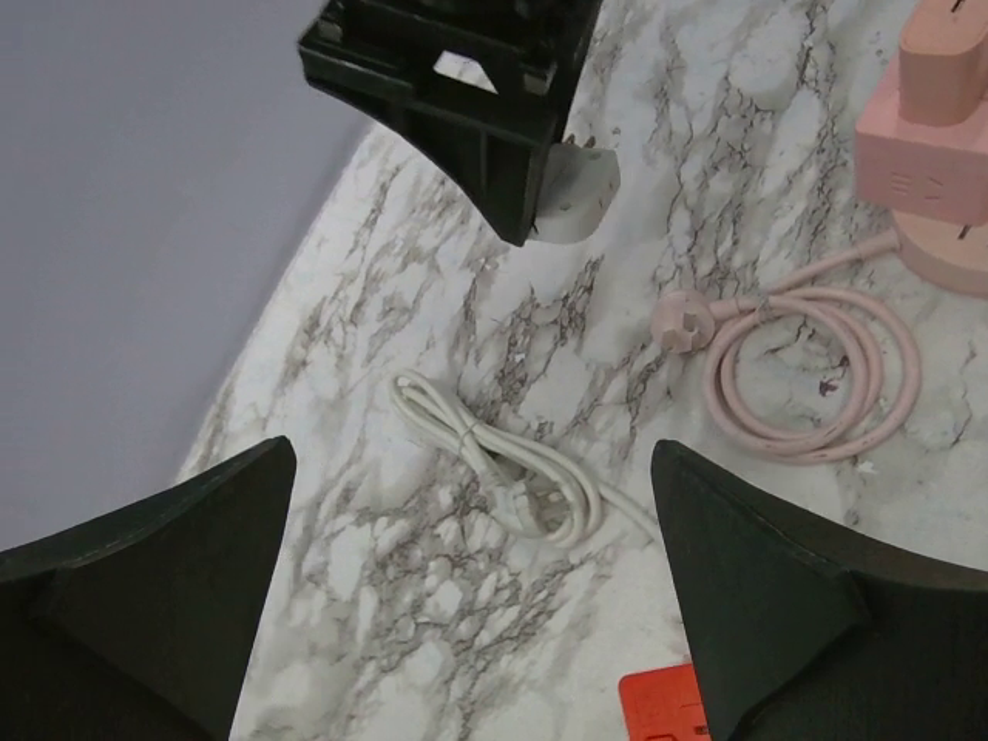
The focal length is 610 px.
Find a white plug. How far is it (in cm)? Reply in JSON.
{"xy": [581, 181], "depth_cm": 29.4}
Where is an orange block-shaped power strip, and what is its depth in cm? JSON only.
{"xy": [659, 701], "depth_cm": 23.7}
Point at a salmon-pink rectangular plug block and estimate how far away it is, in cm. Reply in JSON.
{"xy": [920, 153], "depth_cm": 26.0}
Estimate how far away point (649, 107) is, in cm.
44.3
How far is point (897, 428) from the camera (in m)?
0.30
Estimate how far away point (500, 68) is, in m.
0.23
